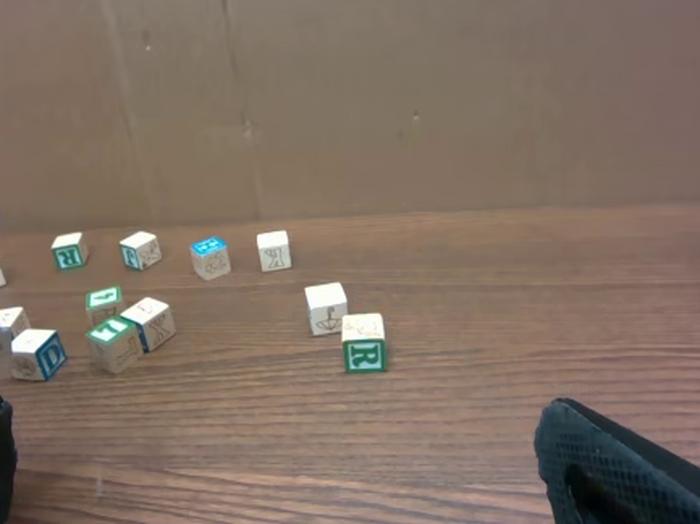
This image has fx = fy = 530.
Suppose the image is rotated so its right edge becomes the top edge. Would the teal-lettered cube at [362, 324] be below or above the blue-marked cube at [39, 354]? above
With x increasing rightward in the image, would sorting the list [the teal-lettered cube at [362, 324], the blue-marked cube at [39, 354]] by descending x leave it unchanged? yes
